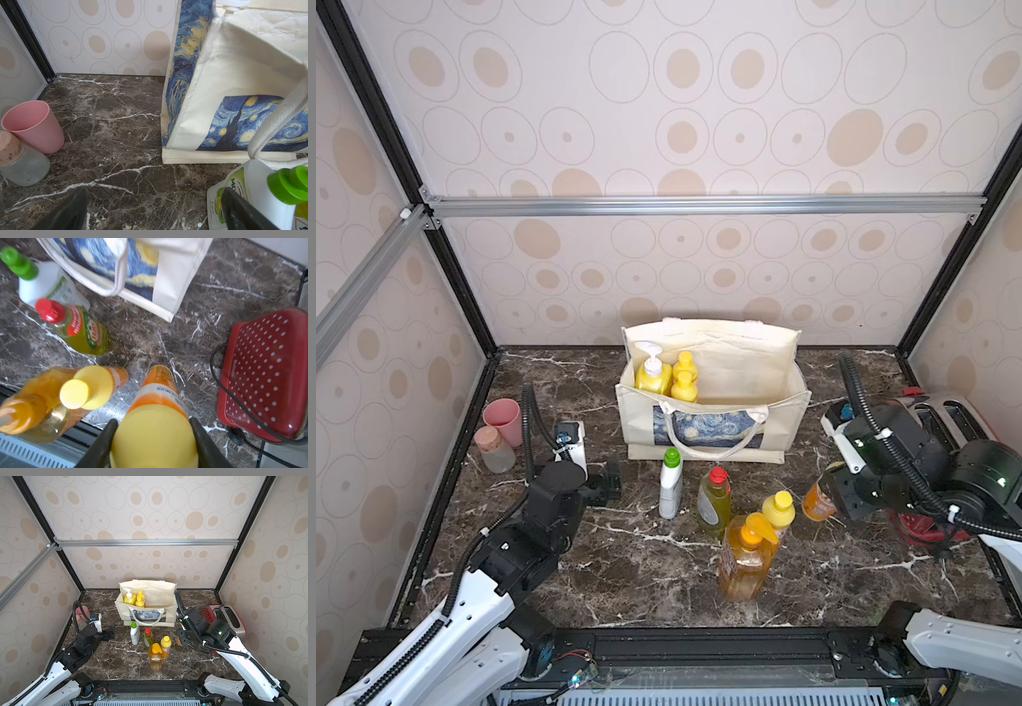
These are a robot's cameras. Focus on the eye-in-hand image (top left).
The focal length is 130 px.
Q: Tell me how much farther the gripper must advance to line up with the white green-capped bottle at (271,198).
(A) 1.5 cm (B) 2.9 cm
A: B
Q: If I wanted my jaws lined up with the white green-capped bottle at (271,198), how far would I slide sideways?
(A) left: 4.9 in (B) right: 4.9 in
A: B
